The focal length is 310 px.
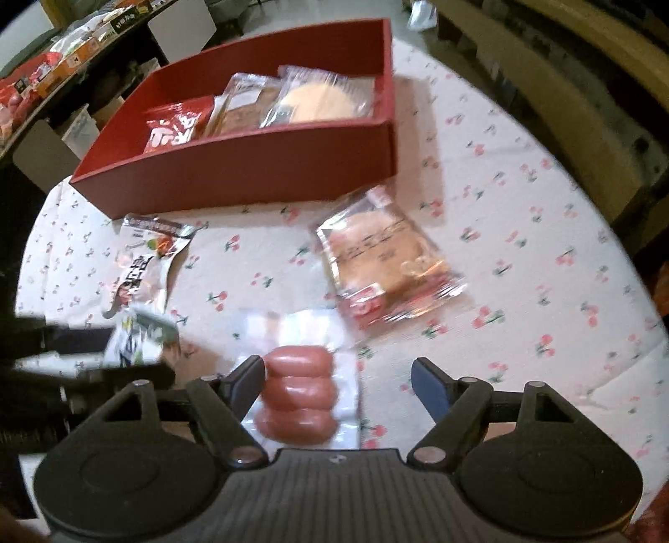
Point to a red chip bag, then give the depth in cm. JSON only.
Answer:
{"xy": [178, 125], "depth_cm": 23.2}

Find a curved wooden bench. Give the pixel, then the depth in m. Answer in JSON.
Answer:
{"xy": [557, 104], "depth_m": 0.199}

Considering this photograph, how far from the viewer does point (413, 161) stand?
0.22m

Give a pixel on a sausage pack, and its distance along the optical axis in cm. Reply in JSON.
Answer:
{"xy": [298, 397], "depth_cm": 15.2}

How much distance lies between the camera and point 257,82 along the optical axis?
23.5cm

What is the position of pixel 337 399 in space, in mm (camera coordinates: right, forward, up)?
(0, 156, -56)

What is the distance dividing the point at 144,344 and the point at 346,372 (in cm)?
11.3

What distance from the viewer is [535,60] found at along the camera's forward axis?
205 millimetres

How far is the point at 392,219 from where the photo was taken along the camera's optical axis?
0.17 metres

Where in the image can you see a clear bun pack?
[389,259]

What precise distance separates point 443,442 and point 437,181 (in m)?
0.19

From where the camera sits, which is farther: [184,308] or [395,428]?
[184,308]

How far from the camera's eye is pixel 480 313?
16.6cm

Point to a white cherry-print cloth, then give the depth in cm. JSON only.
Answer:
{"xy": [523, 234], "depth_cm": 18.0}

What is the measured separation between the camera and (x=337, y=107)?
0.19 meters

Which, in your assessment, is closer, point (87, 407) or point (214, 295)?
point (87, 407)

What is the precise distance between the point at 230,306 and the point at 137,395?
0.413 ft

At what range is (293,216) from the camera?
0.21 m

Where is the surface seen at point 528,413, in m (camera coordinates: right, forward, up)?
(0.050, 0.065, -0.032)

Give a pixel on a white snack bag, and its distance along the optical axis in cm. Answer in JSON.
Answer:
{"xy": [139, 267], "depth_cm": 20.3}

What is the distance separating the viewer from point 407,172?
213 mm

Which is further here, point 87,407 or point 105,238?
point 105,238

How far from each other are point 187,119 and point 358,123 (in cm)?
18.4
